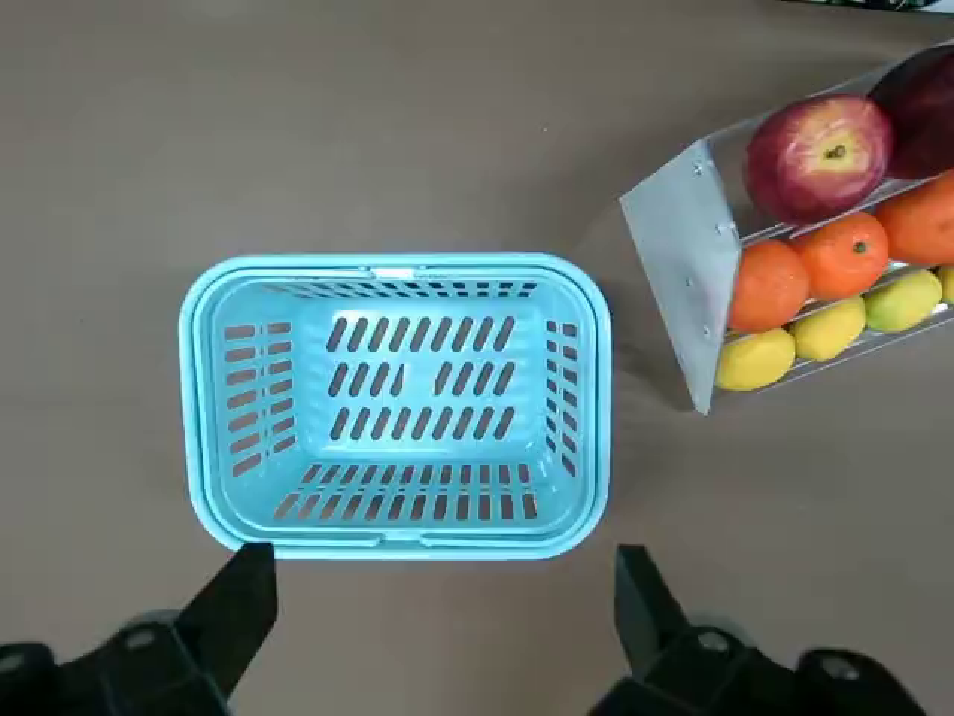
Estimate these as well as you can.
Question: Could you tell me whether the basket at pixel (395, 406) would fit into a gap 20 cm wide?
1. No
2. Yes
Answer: 1. No

